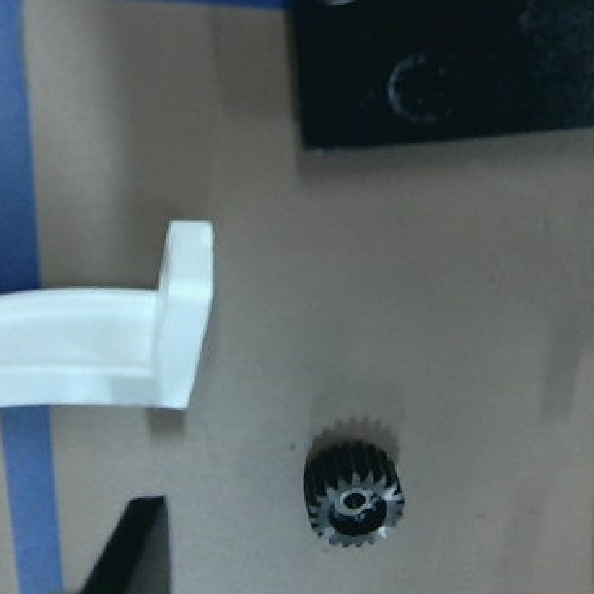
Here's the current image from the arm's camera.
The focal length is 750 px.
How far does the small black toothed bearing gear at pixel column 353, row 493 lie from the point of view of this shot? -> The camera is separated from the small black toothed bearing gear at pixel column 353, row 493 by 6.7 inches.
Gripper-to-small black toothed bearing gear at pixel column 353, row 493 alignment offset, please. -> To aim the arm at the small black toothed bearing gear at pixel column 353, row 493, jog it 0.2 inches left and 0.0 inches up.
